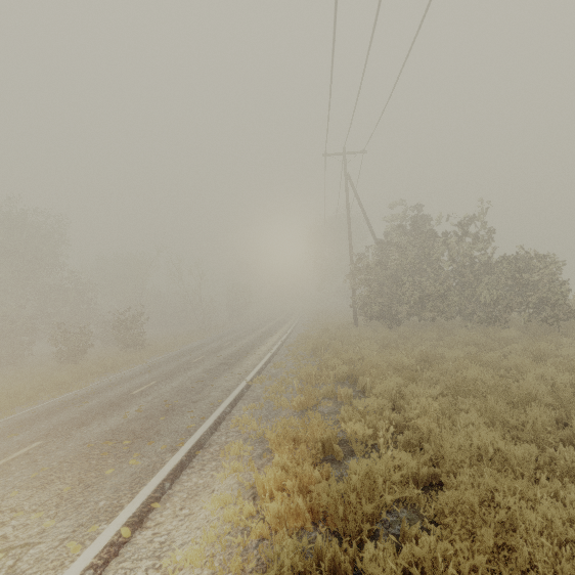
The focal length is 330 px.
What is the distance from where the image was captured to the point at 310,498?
164 inches

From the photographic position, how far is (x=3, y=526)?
13.4ft

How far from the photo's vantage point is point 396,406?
7539mm

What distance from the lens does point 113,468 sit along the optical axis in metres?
5.45

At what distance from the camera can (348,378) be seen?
10.3 meters

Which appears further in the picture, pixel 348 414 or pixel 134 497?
pixel 348 414

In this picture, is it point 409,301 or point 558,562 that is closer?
point 558,562

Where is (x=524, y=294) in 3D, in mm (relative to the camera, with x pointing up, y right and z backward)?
(-333, 10072, -14329)

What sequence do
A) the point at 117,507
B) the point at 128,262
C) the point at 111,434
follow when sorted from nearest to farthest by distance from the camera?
1. the point at 117,507
2. the point at 111,434
3. the point at 128,262

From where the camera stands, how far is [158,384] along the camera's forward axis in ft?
37.4

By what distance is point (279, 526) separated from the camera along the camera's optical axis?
12.4 ft

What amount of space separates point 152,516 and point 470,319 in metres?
16.4

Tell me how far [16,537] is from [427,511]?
16.7 feet

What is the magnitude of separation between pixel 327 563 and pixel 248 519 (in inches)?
58.8

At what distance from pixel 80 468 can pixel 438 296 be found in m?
14.6

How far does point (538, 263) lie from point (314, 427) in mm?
13019

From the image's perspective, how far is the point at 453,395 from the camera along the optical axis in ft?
24.1

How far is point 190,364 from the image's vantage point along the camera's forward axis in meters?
14.7

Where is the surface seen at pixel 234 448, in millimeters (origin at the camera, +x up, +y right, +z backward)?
(-2940, -963, -5805)

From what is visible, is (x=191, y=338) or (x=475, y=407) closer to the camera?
(x=475, y=407)

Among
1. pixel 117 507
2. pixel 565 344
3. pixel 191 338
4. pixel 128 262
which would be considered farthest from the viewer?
pixel 128 262
